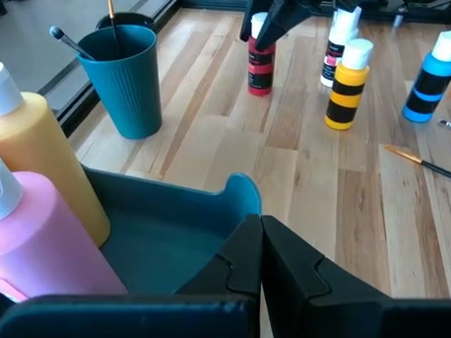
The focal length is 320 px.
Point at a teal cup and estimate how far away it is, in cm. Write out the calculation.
Position in the image: (123, 77)
Opposite edges: (92, 84), (157, 80)
Apparent size = √((157 - 92)² + (84 - 80)²) = 65 px
True size ≈ 6.5 cm
Depth = focal length · true size / apparent size = 320 · 6.5 / 65 = 32.0 cm
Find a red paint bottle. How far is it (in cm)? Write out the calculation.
Position in the image: (261, 58)
Opposite edges: (249, 53), (274, 53)
Apparent size = 274 - 249 = 25 px
True size ≈ 3.0 cm
Depth = focal length · true size / apparent size = 320 · 3.0 / 25 = 38.4 cm
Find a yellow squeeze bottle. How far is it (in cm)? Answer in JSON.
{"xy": [9, 123], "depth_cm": 18.0}
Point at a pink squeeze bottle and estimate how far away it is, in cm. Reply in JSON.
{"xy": [14, 236], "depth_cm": 13.4}
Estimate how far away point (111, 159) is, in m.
0.360
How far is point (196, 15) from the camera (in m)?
0.621
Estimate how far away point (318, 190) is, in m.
0.320
